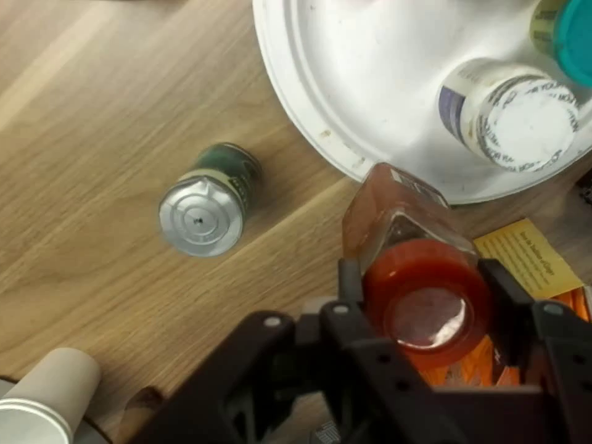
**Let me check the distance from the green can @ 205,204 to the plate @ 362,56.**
12.1 cm.

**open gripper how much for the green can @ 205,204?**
3.9 cm.

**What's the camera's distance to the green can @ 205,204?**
23.0 cm.

